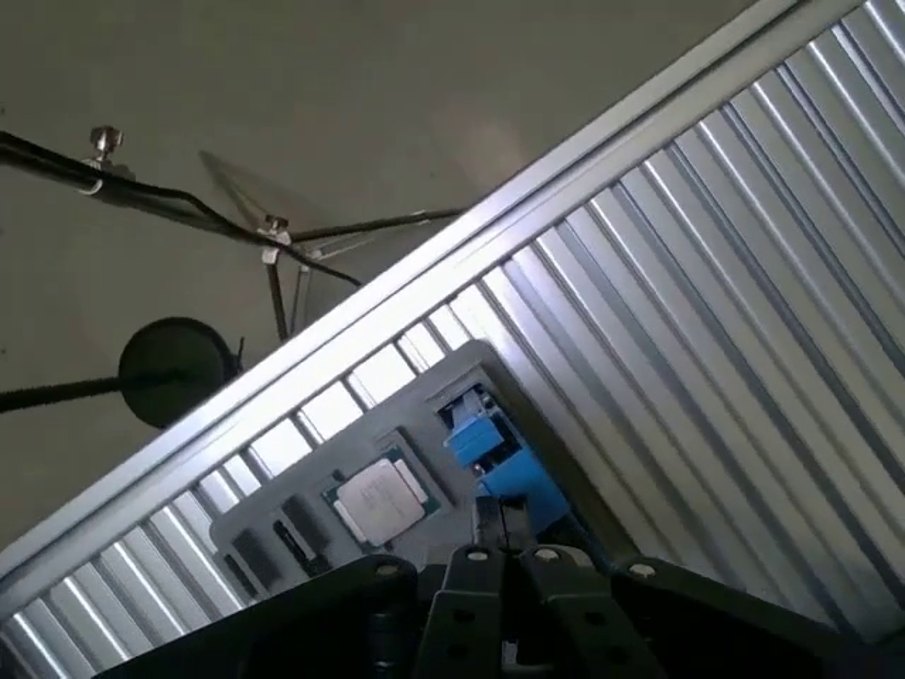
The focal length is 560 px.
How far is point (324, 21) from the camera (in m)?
1.215
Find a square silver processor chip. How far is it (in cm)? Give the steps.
Position in the image: (382, 501)
Endpoints: (346, 526), (415, 478)
Size in the image = √((415 - 346)² + (526 - 478)²) = 84 px
True size ≈ 4.9 cm
Distance from the camera = focal length × true size / size in the image = 560 × 4.9 / 84 = 32.7 cm
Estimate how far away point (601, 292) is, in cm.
34.5
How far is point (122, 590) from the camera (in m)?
0.343
